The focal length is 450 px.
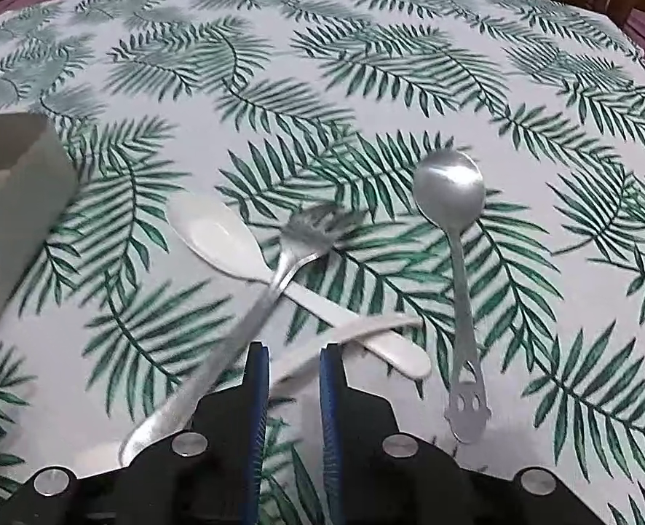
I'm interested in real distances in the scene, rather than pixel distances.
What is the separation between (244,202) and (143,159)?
9.1cm

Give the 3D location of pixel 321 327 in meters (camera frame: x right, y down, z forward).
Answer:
(0.000, 0.030, 0.205)

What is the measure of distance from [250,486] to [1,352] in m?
0.200

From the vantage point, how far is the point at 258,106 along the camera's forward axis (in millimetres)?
322

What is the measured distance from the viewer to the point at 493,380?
0.608 feet

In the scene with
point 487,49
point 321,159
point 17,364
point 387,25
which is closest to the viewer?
point 17,364

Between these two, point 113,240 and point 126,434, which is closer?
point 126,434

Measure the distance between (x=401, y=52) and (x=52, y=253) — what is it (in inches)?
13.20

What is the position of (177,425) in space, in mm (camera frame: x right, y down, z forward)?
(-59, 68, 171)

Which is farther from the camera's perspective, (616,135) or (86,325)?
(616,135)

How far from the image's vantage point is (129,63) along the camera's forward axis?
39.2 centimetres

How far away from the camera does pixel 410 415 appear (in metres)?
0.178

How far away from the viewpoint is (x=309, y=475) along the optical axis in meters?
0.163

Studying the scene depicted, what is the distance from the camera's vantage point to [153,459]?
72mm

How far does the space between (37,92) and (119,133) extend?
174 millimetres

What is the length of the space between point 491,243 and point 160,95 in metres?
0.280

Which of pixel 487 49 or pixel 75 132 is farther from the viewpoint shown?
pixel 487 49

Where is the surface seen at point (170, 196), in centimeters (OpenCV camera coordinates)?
(-9.3, -4.0, 26.4)

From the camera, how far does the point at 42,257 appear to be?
235mm

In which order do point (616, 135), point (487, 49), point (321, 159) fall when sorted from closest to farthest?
point (321, 159)
point (616, 135)
point (487, 49)

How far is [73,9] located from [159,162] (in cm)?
52.6

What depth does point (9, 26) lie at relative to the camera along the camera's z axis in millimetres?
573

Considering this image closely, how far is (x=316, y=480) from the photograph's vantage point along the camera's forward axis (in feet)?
0.530
